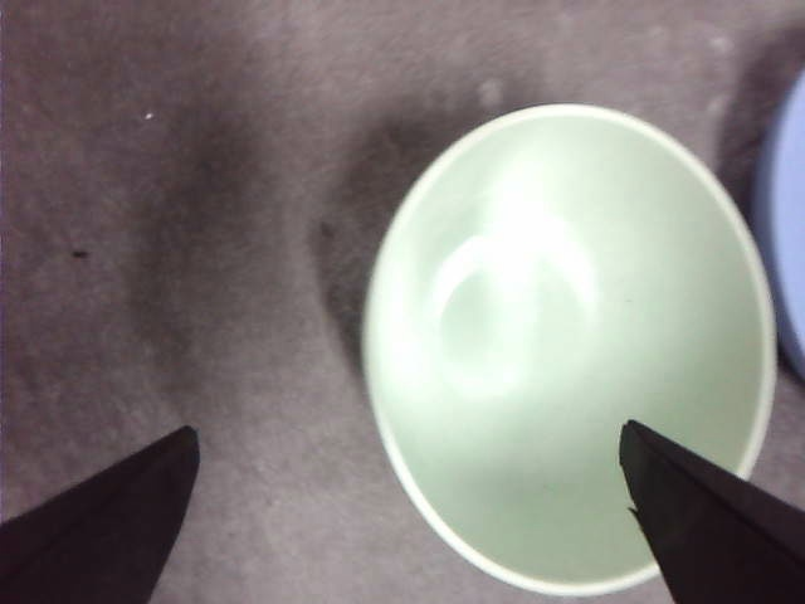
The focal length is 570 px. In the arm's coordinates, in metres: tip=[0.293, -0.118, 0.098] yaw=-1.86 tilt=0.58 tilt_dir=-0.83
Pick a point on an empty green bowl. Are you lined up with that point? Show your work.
Empty green bowl: at (565, 341)
Where the gripper would land: (388, 430)
Error right in the image ≈ 0.081 m
Error up in the image ≈ 0.026 m
Image right, in the arm's axes = (cos(yaw), sin(yaw)) = (cos(-1.86), sin(-1.86)) = (-0.285, -0.958)
Image up, in the arm's axes = (-sin(yaw), cos(yaw)) = (0.958, -0.285)
Move = error right × image right + error up × image up = 0.081 × (-0.285, -0.958) + 0.026 × (0.958, -0.285) = (0.002, -0.085) m
Target = tip + move = (0.293, -0.118) + (0.002, -0.085) = (0.295, -0.203) m
Distance to move = √(0.002² + (-0.085)²) = 0.085 m
Lined up (within 0.02 m)? 0.085 ≥ 0.02, so no
